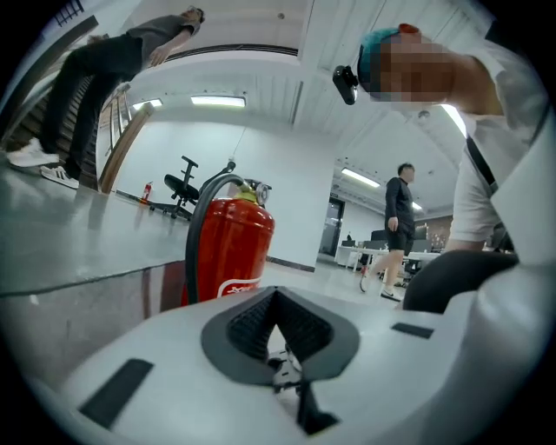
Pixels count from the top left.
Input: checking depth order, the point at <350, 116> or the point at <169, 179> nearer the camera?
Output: That's the point at <169, 179>.
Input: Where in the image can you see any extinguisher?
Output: <228, 249>
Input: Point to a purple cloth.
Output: I don't see the purple cloth anywhere in the frame.
